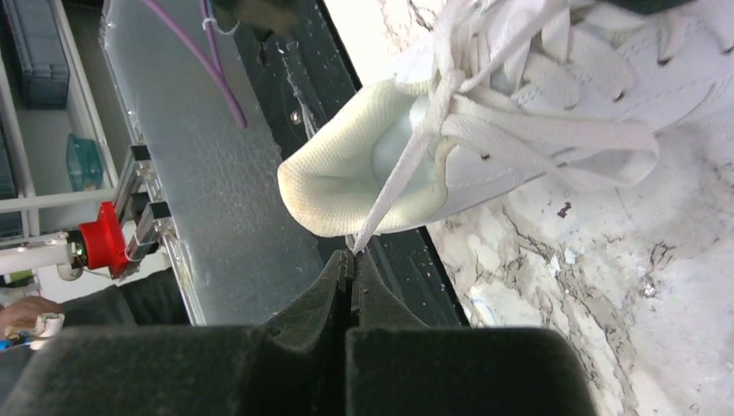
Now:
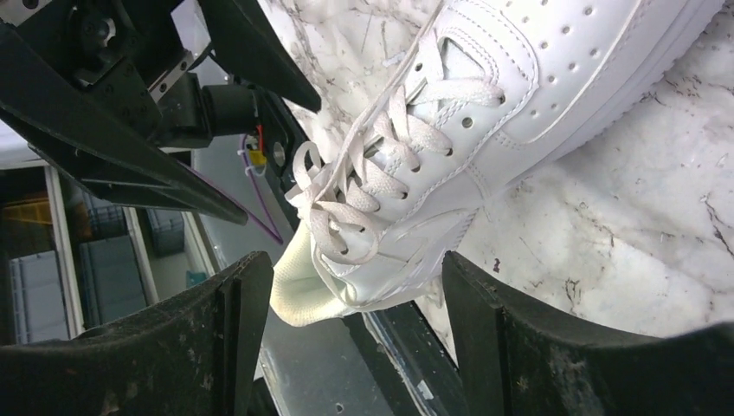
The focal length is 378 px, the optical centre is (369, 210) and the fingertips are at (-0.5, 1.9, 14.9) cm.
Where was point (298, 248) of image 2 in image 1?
[336, 135]
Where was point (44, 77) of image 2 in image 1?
out of view
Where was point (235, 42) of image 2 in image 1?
out of view
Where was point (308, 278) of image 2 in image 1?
[334, 177]
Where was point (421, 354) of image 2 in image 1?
[412, 283]
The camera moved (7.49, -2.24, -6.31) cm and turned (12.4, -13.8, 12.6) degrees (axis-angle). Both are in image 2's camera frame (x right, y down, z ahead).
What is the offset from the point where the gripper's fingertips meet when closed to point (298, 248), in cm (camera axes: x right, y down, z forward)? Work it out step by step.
In image 1: (336, 135)
Lens distortion: small
With the camera's turn undone = (336, 135) rotated by (-12.4, 13.8, -12.6) degrees = (420, 216)
Shift in x = 420 - 298 = 122 px
Pixels from centre = 420 - 369 = 51 px
Depth = (focal length * move right - pixels from centre * move ahead) / shift = (378 * 7.49 - 51 * (-6.31)) / 122 = (2831.22 - (-321.81)) / 122 = 3153.03 / 122 = 25.8 cm
Right of the camera = (x - centre x) * depth / focal length = (298 - 369) * 25.8 / 378 = -4.8 cm
Down from the camera = (y - centre y) * depth / focal length = (248 - 210) * 25.8 / 378 = 2.6 cm
Offset = (right, down, depth) - fingertips = (-4.8, 2.6, 25.8) - (-0.5, 1.9, 14.9) = (-4.3, 0.7, 10.9) cm
If I closed now, would that point be between the fingertips? no
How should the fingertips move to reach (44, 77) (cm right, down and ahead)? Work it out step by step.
In image 1: out of view, so can't triangulate
Estimated depth ≈ 13.3 cm
Right of the camera ≈ -11.6 cm
Down from the camera ≈ -4.7 cm
Offset = (right, down, depth) - fingertips = (-11.6, -4.7, 13.3) - (-0.5, 1.9, 14.9) = (-11.1, -6.6, -1.6) cm
If I closed now, would that point be between the fingertips? no
